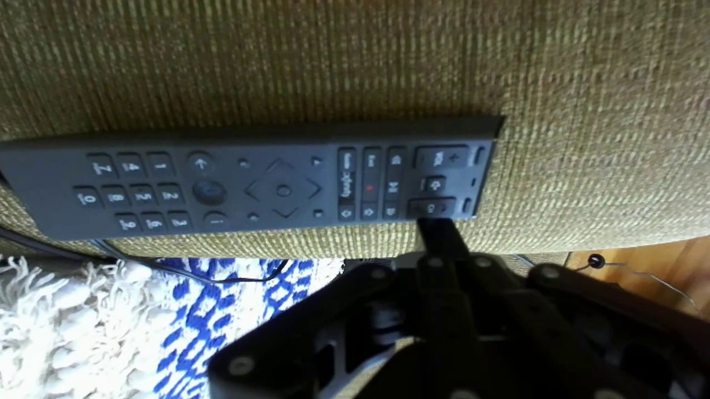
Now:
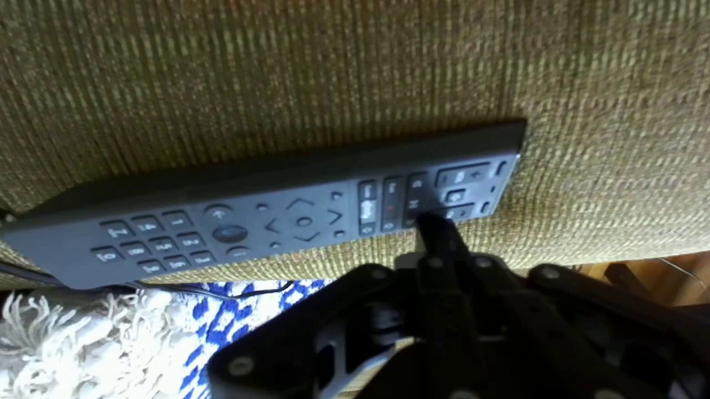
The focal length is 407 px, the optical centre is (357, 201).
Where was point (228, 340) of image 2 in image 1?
[210, 328]
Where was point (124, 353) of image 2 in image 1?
[100, 323]
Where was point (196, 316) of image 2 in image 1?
[176, 296]
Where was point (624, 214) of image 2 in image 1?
[589, 193]
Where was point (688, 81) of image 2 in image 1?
[638, 57]
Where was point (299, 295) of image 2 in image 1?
[284, 290]
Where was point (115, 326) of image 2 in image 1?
[93, 293]
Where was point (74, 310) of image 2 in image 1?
[53, 274]
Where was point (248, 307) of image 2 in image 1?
[231, 296]
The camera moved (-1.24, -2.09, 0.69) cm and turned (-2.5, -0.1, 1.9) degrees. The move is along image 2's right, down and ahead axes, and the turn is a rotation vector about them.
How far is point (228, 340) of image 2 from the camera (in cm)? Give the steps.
Same point in image 1: (210, 328)
Lens distortion: small
Corrected for the turn = (210, 328) rotated by (2.5, 0.1, -1.9) degrees = (217, 313)
Parallax in y = 313 − 340 = -27 px
Pixels from centre = 313 − 201 = 112 px
Depth = (focal length × move down − pixels from centre × move ahead) / parallax = (407 × (-2.09) − 112 × 0.69) / (-27) = (-850.63 − 77.28) / (-27) = -927.91 / (-27) = 34.4 cm
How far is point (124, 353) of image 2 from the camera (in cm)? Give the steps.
Same point in image 1: (100, 323)
Lens distortion: small
Corrected for the turn = (100, 323) rotated by (2.5, 0.1, -1.9) degrees = (108, 312)
Parallax in y = 312 − 353 = -41 px
Pixels from centre = 312 − 201 = 111 px
Depth = (focal length × move down − pixels from centre × move ahead) / parallax = (407 × (-2.09) − 111 × 0.69) / (-41) = (-850.63 − 76.59) / (-41) = -927.22 / (-41) = 22.6 cm
